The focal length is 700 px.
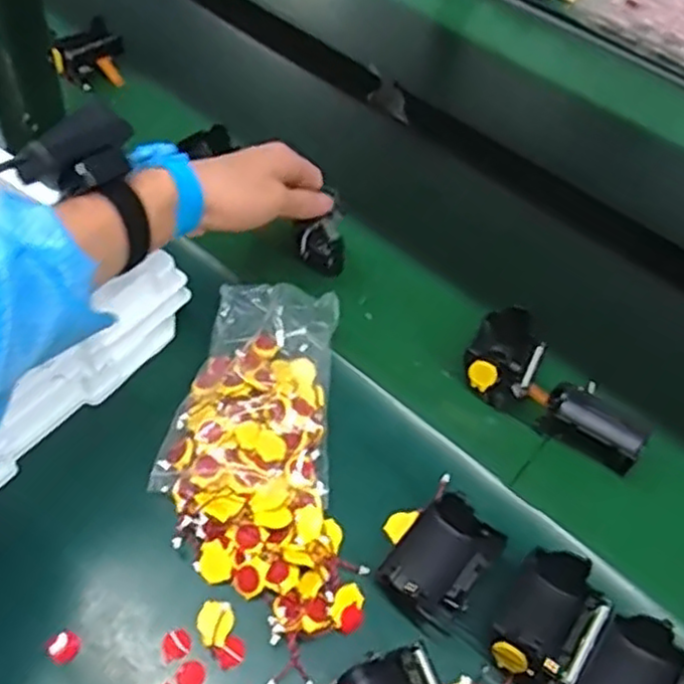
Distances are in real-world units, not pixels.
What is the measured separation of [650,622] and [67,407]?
0.386 metres

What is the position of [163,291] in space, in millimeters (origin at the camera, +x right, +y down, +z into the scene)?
(-126, -36, 493)

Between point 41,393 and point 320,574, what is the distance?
212mm

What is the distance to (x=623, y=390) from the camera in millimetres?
853

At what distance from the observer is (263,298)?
50.3 cm

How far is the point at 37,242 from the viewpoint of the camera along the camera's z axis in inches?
14.59

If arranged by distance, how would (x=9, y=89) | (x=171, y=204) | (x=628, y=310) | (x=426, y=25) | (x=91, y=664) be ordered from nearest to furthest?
1. (x=91, y=664)
2. (x=171, y=204)
3. (x=9, y=89)
4. (x=628, y=310)
5. (x=426, y=25)

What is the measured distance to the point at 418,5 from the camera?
104.2cm

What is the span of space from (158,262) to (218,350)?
7.7 centimetres

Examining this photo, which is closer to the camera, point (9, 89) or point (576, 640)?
point (576, 640)

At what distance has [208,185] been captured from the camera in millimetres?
459

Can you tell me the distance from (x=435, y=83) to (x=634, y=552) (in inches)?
29.30

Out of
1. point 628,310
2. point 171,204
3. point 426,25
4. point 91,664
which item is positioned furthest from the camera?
point 426,25

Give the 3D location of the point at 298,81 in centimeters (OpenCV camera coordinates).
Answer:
(-6.4, -38.0, 102.3)

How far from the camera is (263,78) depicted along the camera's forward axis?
3.335 feet

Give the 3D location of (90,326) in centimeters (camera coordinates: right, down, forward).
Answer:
(-14.3, -0.9, 39.8)

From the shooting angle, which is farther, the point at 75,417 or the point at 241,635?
the point at 75,417

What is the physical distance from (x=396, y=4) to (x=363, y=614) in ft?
3.021

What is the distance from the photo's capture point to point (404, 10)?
1052mm

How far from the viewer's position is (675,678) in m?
0.388

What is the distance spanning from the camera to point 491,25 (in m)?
1.020

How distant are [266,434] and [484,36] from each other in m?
0.810

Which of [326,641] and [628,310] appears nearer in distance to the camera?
[326,641]
